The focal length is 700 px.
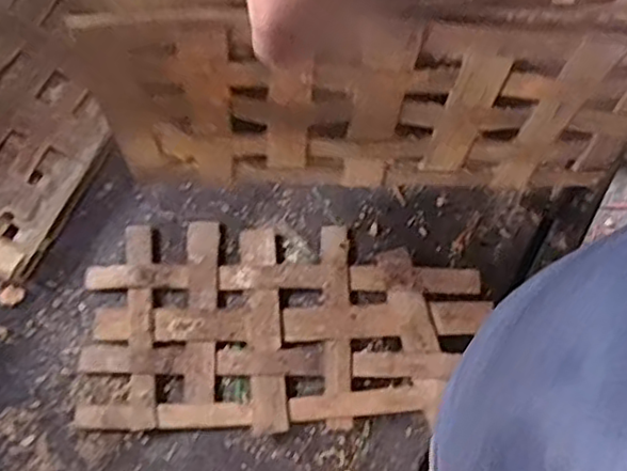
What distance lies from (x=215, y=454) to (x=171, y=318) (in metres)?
0.157

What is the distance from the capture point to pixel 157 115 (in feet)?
1.950

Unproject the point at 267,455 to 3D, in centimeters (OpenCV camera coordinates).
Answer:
(-4.8, 23.7, 76.7)

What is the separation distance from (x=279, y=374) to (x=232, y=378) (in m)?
0.052

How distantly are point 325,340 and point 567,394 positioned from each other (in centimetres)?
47.3

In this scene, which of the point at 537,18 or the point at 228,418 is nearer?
the point at 537,18

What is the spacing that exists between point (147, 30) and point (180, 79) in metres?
0.057

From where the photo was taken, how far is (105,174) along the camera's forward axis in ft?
2.804

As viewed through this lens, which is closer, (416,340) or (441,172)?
(441,172)

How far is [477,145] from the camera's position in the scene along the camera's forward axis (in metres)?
0.629

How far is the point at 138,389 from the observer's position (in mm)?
795

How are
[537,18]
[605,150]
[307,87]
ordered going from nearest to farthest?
1. [537,18]
2. [307,87]
3. [605,150]

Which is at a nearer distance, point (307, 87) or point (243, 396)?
point (307, 87)

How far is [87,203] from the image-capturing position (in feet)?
2.792

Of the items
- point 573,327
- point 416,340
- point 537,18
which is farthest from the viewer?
point 416,340

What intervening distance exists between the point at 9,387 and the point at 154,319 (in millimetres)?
173

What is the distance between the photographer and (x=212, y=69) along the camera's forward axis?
20.95 inches

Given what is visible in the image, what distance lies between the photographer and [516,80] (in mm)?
534

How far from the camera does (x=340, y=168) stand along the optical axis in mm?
662

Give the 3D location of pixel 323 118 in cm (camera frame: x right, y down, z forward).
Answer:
(1.0, -9.9, 59.2)

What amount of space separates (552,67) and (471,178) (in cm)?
18.4

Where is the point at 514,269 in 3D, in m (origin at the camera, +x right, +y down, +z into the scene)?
(0.234, 0.040, 0.796)

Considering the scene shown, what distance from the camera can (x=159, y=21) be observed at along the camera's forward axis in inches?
19.12
